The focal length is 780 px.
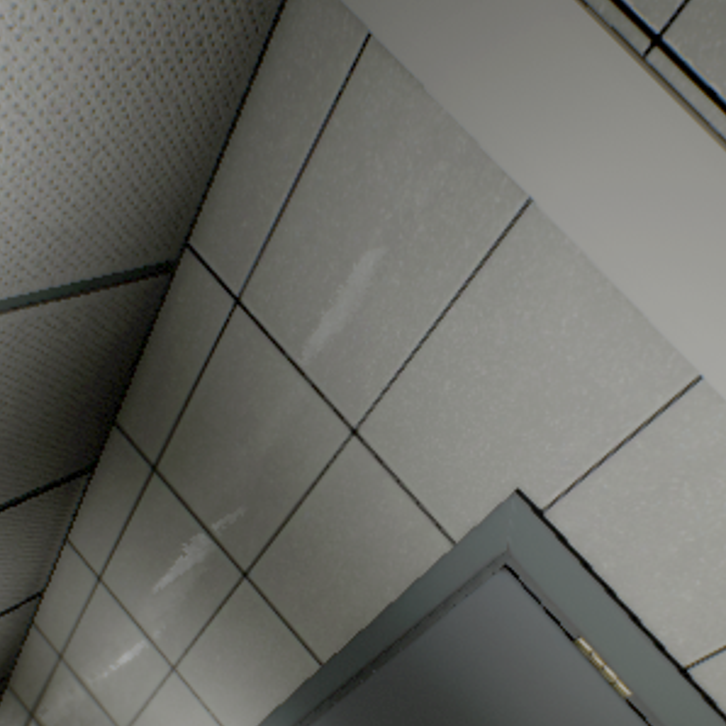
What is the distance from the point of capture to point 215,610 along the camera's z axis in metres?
2.76

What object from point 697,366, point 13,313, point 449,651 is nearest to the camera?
point 697,366

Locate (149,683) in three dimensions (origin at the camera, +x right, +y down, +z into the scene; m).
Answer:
(-0.92, 1.40, 3.24)

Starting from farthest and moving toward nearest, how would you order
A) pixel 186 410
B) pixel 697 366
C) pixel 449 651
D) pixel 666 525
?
pixel 186 410, pixel 449 651, pixel 666 525, pixel 697 366

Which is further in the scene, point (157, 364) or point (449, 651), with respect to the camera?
point (157, 364)

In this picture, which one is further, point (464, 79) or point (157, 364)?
point (157, 364)

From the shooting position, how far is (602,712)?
1.82 m

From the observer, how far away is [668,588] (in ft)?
5.40

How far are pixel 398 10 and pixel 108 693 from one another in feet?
10.4

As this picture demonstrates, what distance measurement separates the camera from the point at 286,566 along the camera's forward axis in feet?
7.99

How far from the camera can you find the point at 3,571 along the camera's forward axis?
3.01 m

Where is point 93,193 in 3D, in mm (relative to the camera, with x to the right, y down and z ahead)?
(-587, -350, 1849)

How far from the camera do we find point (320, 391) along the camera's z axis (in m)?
2.13

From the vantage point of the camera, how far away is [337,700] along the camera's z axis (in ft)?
8.12

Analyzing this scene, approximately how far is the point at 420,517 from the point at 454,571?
0.17m

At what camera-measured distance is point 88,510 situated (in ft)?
10.1

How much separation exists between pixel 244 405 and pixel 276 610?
729mm

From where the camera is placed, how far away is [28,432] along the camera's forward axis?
2386 mm

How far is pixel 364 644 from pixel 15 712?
10.1 ft

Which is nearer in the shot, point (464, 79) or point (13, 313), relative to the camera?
point (464, 79)

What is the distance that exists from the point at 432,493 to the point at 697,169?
98 cm

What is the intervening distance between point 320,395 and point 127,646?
5.99 ft

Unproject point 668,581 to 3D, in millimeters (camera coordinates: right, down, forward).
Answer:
(681, 488, 1640)
